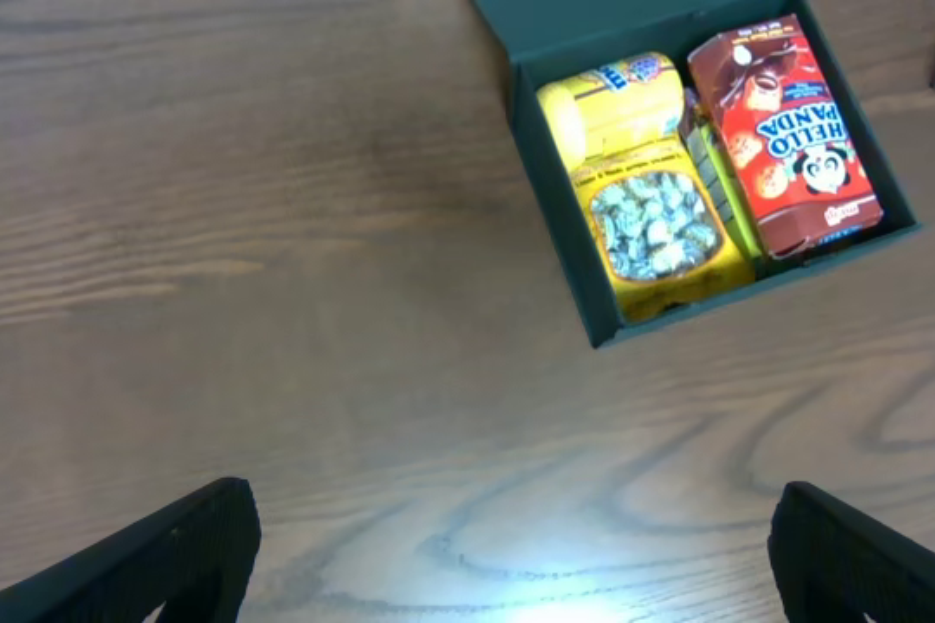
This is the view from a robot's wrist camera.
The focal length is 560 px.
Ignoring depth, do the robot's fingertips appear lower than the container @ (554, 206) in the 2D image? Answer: yes
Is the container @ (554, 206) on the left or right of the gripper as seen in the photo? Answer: right
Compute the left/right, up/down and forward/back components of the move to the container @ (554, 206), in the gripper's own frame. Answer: 31 mm right, 31 mm down, 301 mm forward
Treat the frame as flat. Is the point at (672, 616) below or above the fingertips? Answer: below
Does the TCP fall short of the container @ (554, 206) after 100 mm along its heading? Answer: yes
